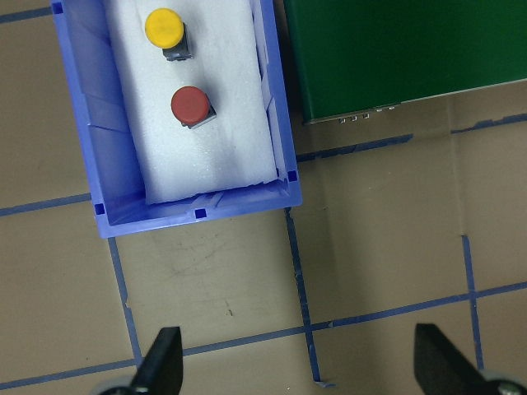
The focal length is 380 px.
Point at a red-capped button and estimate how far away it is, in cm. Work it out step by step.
Location: (189, 104)
Opposite edges: (179, 89), (201, 121)
Size in pixels = √((201 - 179)² + (121 - 89)²) = 39 px
True size ≈ 4.0 cm
Depth = focal length · true size / size in pixels = 380 · 4.0 / 39 = 39.0 cm
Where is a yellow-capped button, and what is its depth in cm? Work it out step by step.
Location: (164, 28)
Opposite edges: (150, 42), (178, 14)
Size in pixels = √((178 - 150)² + (42 - 14)²) = 40 px
True size ≈ 3.9 cm
Depth = focal length · true size / size in pixels = 380 · 3.9 / 40 = 37.0 cm
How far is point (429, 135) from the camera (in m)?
0.518
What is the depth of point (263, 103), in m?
0.470
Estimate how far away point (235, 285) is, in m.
0.527
